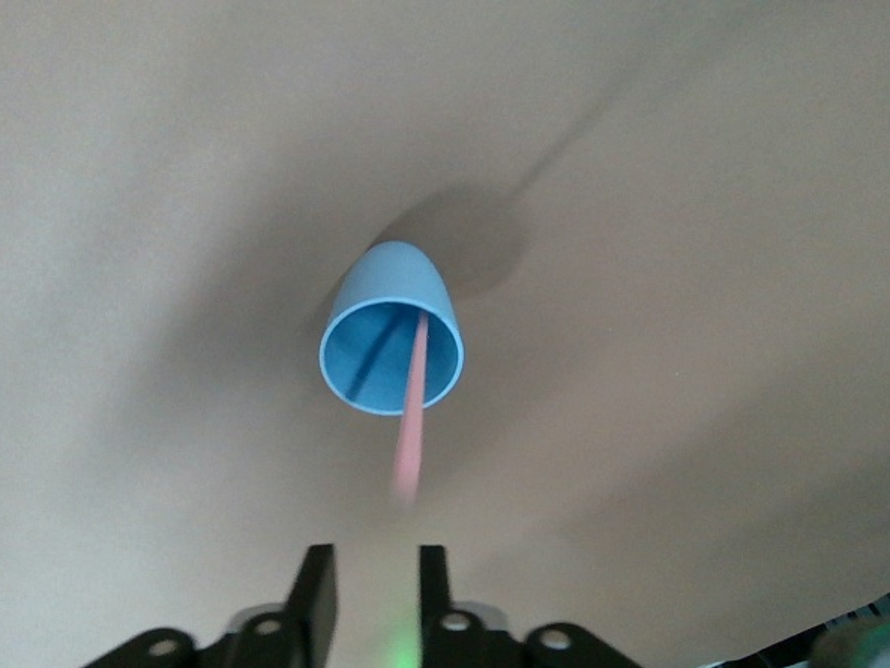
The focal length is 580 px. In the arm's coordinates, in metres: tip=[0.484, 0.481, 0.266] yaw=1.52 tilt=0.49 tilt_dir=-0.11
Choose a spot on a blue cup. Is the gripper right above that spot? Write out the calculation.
Blue cup: at (392, 284)
Spot straight below the gripper: (399, 288)
Gap right in the picture ≈ -0.004 m
Gap up in the picture ≈ 0.004 m
Picture right, in the arm's axes = (cos(yaw), sin(yaw)) = (cos(1.52), sin(1.52)) = (0.051, 0.999)
Picture up, in the arm's axes = (-sin(yaw), cos(yaw)) = (-0.999, 0.051)
Move = gap right * picture right + gap up * picture up = -0.004 * (0.051, 0.999) + 0.004 * (-0.999, 0.051) = (-0.004, -0.004) m
New position = tip + move = (0.484, 0.481) + (-0.004, -0.004) = (0.480, 0.477) m
Distance to move = sqrt((-0.004)^2 + (-0.004)^2) = 0.006 m
Lined up (within 0.02 m)? 0.006 < 0.02, so yes
